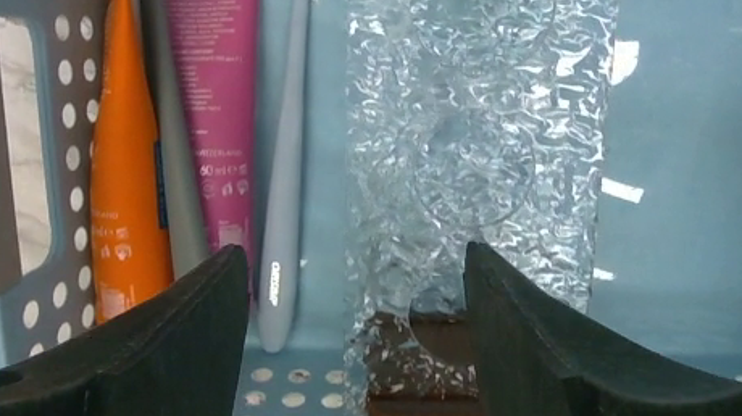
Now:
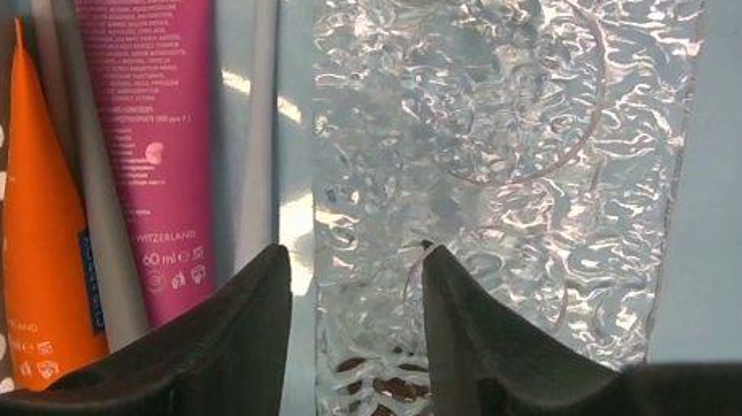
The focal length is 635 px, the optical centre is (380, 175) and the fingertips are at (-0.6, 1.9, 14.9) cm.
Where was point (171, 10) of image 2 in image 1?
out of view
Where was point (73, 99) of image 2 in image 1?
[153, 42]
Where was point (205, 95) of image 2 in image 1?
[254, 43]
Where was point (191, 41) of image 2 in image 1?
out of view
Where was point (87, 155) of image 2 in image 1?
[162, 84]
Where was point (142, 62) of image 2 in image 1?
[206, 15]
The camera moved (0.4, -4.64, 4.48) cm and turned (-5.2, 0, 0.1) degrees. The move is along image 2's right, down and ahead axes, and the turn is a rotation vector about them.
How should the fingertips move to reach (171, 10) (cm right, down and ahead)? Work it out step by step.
In image 1: out of view, so can't triangulate
Depth ~ 17.8 cm
Right of the camera = (x - centre x) * depth / focal length = (171 - 380) * 17.8 / 635 = -5.9 cm
Down from the camera = (y - centre y) * depth / focal length = (10 - 175) * 17.8 / 635 = -4.6 cm
Offset = (right, down, depth) - fingertips = (-5.9, -4.6, 17.8) - (-0.6, 1.9, 14.9) = (-5.3, -6.5, 2.9) cm
Between the fingers? no
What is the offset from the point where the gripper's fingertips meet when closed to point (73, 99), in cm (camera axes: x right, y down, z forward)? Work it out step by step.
In image 1: (153, 42)
Lens distortion: small
With the camera's turn undone = (153, 42) rotated by (5.2, 0, -0.1) degrees = (147, -19)
Shift in y = -19 - 99 = -118 px
Pixels from centre = -19 - 175 = -194 px
Depth = (focal length * move down - pixels from centre * move ahead) / shift = (635 * (-4.64) - (-194) * 4.48) / (-118) = (-2946.4 - (-869.12)) / (-118) = -2077.28 / (-118) = 17.6 cm
Right of the camera = (x - centre x) * depth / focal length = (73 - 380) * 17.6 / 635 = -8.5 cm
Down from the camera = (y - centre y) * depth / focal length = (99 - 175) * 17.6 / 635 = -2.1 cm
Offset = (right, down, depth) - fingertips = (-8.5, -2.1, 17.6) - (-0.6, 1.9, 14.9) = (-7.9, -4.0, 2.7) cm
Between the fingers? no
